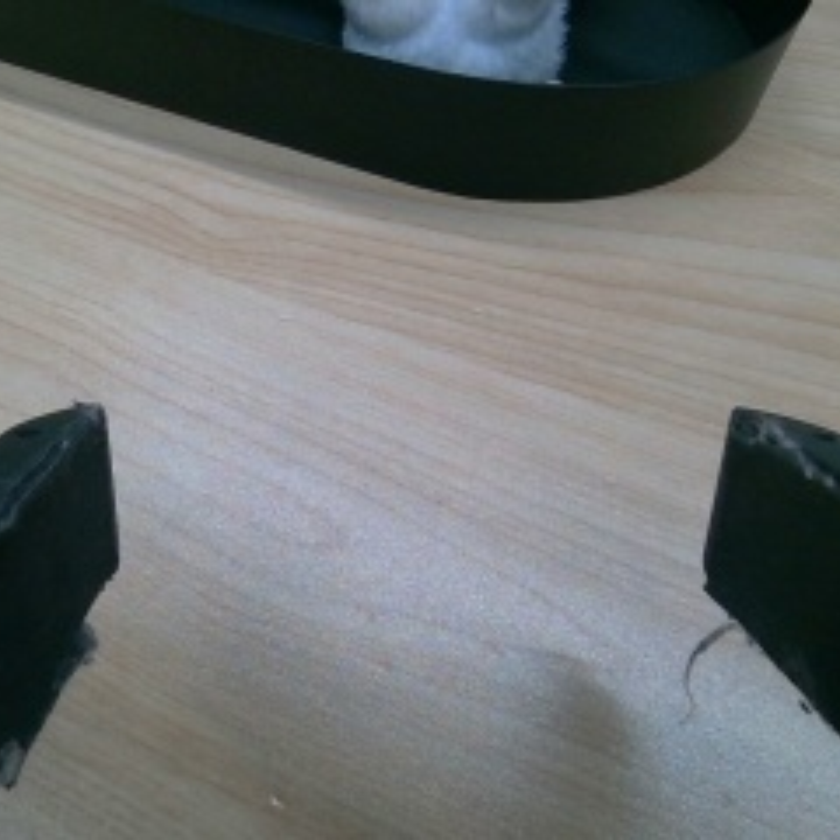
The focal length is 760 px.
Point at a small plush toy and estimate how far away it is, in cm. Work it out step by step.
Pixel: (491, 40)
Edges: (344, 42), (565, 42)
Size in pixels = 565 - 344 = 221 px
Real size ≈ 5.0 cm
Depth = focal length × real size / size in pixels = 760 × 5.0 / 221 = 17.2 cm
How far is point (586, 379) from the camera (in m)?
0.151
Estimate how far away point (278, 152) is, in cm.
19.3
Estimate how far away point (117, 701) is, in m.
0.113
